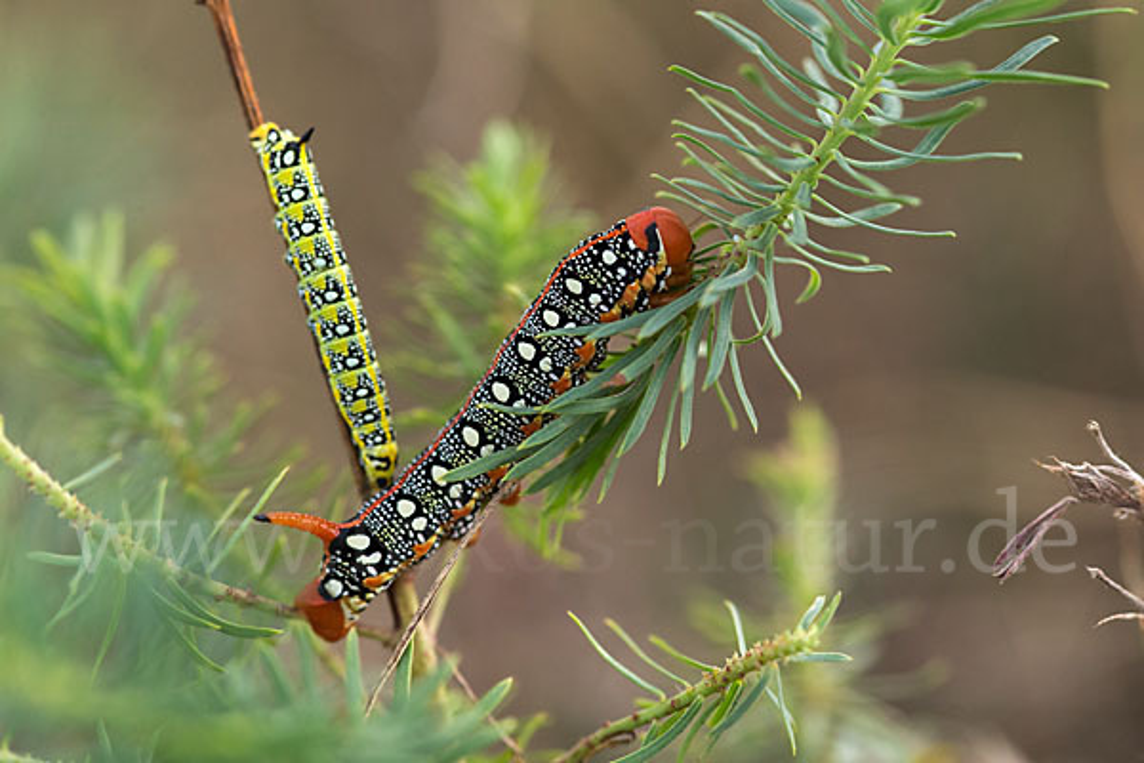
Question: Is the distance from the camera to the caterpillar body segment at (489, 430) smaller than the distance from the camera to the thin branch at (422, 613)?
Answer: No

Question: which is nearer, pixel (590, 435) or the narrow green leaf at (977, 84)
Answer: The narrow green leaf at (977, 84)

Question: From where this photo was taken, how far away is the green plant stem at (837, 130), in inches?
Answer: 6.9 in

